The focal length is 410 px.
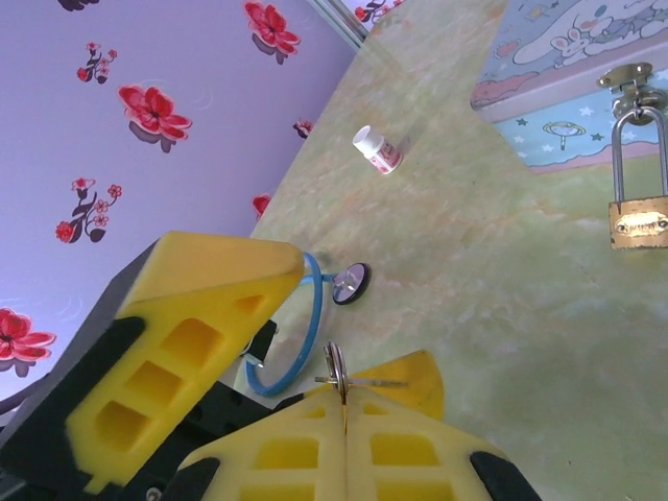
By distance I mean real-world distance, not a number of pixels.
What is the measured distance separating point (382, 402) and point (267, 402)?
347 millimetres

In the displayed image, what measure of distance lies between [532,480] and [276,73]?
0.758 m

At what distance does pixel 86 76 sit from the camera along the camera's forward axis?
0.612 metres

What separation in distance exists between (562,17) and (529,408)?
0.744 ft

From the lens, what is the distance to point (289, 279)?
0.299 ft

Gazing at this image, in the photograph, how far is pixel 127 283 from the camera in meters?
0.093

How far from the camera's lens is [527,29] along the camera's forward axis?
0.852 feet

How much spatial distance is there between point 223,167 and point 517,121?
0.576 metres

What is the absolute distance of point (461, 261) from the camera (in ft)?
0.998

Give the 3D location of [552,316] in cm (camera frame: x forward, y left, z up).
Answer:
(23.1, -12.3, -3.7)

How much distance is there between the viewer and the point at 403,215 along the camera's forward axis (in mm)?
389

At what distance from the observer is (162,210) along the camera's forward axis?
681 mm

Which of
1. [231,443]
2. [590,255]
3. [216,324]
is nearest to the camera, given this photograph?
[231,443]

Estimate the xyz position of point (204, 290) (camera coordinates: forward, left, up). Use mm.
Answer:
(84, 28, -8)

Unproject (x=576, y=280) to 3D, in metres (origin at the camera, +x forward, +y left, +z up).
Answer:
(0.231, -0.137, -0.017)

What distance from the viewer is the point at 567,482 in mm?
186

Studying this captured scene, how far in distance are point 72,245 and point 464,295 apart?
597 millimetres

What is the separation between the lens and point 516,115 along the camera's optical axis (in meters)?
0.249

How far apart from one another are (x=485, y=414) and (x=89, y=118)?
26.55 inches

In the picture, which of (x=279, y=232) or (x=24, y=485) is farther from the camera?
(x=279, y=232)

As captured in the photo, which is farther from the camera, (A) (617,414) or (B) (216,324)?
(A) (617,414)

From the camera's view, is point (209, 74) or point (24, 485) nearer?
point (24, 485)

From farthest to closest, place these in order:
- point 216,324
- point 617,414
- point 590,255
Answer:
point 590,255 > point 617,414 > point 216,324
